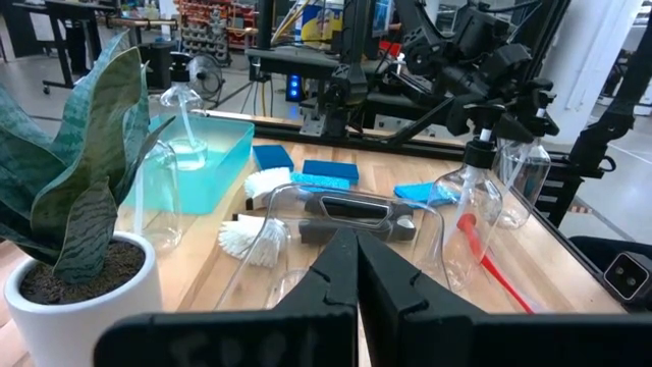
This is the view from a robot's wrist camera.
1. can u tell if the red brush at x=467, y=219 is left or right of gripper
Right
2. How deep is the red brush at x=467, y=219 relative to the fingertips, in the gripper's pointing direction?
Roughly 8.9 inches
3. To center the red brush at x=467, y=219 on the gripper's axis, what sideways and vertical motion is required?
Right by 5.4 inches; down by 3.9 inches
